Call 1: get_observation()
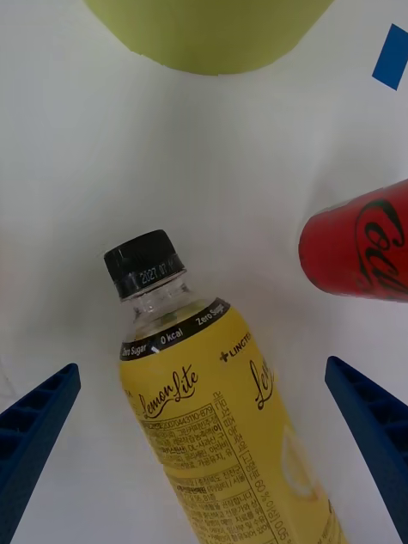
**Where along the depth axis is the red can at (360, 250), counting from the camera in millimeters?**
141

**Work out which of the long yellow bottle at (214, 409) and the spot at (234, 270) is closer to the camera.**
long yellow bottle at (214, 409)

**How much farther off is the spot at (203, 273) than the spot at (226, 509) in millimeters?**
61

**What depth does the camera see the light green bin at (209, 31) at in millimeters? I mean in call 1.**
154

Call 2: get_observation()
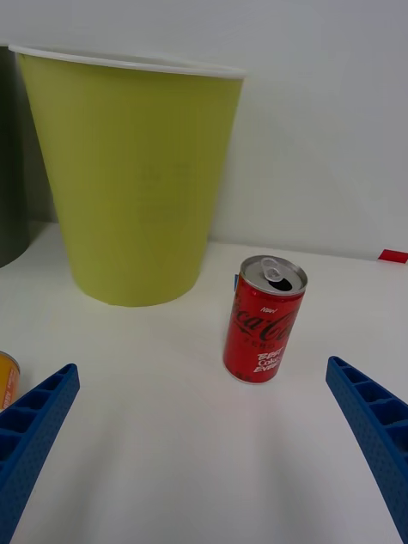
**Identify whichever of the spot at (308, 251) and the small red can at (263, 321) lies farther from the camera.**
spot at (308, 251)

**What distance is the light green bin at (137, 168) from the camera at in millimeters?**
273

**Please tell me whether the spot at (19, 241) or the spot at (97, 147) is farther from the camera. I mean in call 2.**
spot at (19, 241)

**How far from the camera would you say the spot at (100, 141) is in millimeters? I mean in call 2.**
258

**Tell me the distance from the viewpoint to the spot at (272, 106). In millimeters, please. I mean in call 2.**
413

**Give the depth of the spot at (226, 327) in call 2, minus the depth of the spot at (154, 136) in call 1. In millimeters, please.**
171

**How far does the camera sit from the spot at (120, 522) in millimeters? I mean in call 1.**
181

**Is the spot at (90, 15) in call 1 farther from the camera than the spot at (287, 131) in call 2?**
no

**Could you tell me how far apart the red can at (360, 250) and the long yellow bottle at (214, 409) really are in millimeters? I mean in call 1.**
88

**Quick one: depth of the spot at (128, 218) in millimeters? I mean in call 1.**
183

